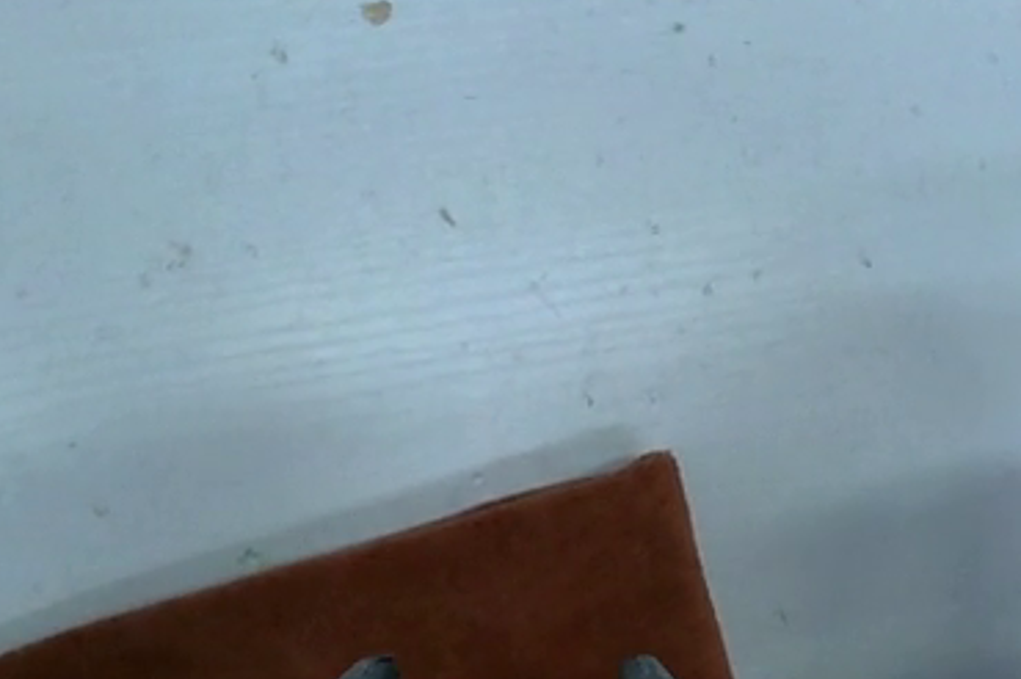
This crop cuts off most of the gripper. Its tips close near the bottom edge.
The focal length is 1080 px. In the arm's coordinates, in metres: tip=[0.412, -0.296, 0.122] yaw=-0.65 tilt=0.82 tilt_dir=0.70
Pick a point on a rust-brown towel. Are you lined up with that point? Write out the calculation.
Rust-brown towel: pixel (498, 600)
Going straight down, the gripper lands at: (431, 588)
Error right in the image ≈ 0.015 m
Error up in the image ≈ -0.003 m
Image right, in the arm's axes = (cos(yaw), sin(yaw)) = (cos(-0.65), sin(-0.65)) = (0.796, -0.605)
Image up, in the arm's axes = (-sin(yaw), cos(yaw)) = (0.605, 0.796)
Move = error right * image right + error up * image up = 0.015 * (0.796, -0.605) + (-0.003) * (0.605, 0.796) = (0.010, -0.011) m
Goal = tip + move = (0.412, -0.296) + (0.010, -0.011) = (0.422, -0.307) m
Distance to move = sqrt(0.010^2 + (-0.011)^2) = 0.015 m
Lined up (within 0.02 m)? 0.015 < 0.02, so yes
